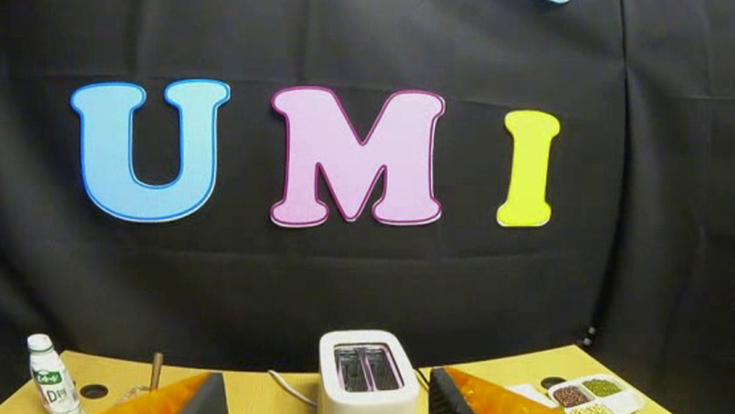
Of point (565, 393) and point (21, 154), the one nearer the lens is point (565, 393).
Point (591, 4) has a depth from the camera of 98 cm.
The direct distance between point (426, 33) and point (295, 152) works out to 42 cm.
The camera is separated from point (454, 41) by 89 cm.
The depth of point (295, 152) is 83 cm.
The distance between the lens and point (426, 33) is 87 cm.
Looking through the camera, point (307, 327) is about 89 cm away.
